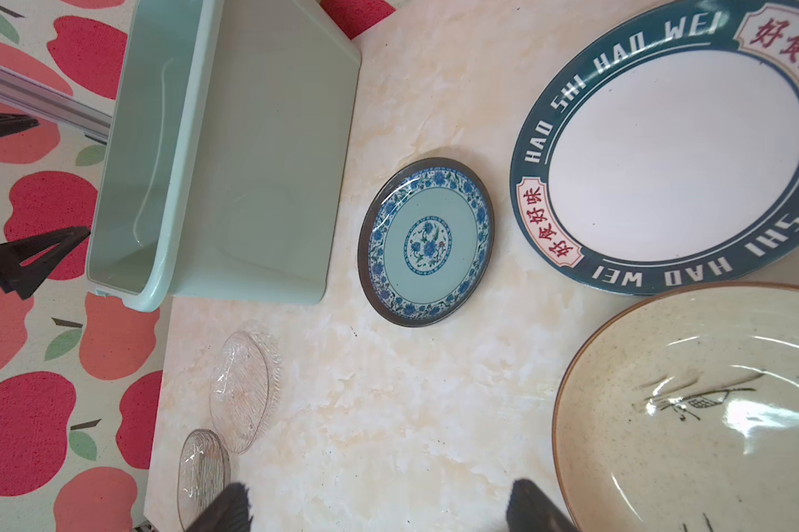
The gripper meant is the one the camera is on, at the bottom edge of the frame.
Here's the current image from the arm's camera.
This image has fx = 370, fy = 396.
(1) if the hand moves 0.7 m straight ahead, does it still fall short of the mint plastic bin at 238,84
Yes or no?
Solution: No
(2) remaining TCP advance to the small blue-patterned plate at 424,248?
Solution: 0.27 m
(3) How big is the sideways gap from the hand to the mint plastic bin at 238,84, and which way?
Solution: 0.12 m to the left
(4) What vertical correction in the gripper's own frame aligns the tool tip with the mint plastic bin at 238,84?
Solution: 0.09 m up
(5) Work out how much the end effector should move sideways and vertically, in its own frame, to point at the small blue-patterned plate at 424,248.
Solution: 0.05 m to the right and 0.04 m down
